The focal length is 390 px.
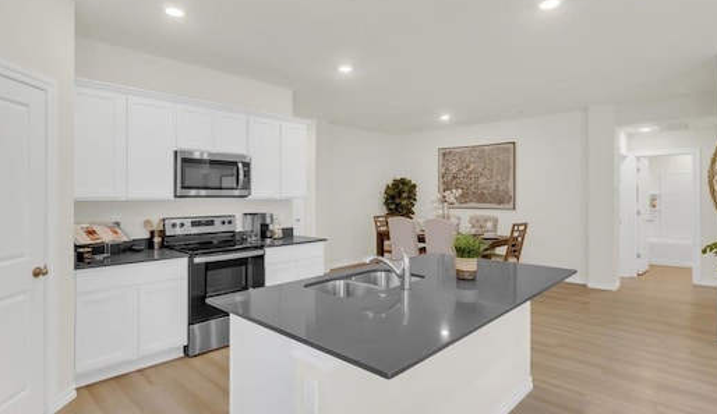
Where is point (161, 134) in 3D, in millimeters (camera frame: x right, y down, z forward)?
(-1765, -650, 3373)

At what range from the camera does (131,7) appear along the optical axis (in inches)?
103

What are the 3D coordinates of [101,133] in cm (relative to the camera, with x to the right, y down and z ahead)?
(-206, -59, 300)

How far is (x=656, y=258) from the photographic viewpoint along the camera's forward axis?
26.6ft

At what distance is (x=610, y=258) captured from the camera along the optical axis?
584 centimetres

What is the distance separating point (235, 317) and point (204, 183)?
2.05m

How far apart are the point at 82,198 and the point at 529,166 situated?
6.31m

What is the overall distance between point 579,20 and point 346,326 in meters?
2.87

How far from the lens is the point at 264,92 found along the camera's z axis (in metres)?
4.45

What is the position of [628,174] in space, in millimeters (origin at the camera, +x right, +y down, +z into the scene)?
(4682, -571, 6928)

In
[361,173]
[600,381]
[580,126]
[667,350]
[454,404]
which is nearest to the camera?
[454,404]

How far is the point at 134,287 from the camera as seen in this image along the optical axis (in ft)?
9.76

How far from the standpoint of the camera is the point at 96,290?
2791 mm

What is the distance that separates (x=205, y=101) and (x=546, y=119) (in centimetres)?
536

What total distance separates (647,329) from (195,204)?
4.87 meters

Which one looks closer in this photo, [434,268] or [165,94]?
[434,268]

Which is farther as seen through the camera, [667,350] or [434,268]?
[667,350]

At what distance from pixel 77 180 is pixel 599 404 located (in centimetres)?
407

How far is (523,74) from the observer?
4.27 metres

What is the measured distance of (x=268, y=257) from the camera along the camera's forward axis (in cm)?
386

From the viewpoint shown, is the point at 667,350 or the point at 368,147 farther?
the point at 368,147

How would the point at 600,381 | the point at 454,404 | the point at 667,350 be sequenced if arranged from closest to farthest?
the point at 454,404 < the point at 600,381 < the point at 667,350

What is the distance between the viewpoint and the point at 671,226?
26.8ft
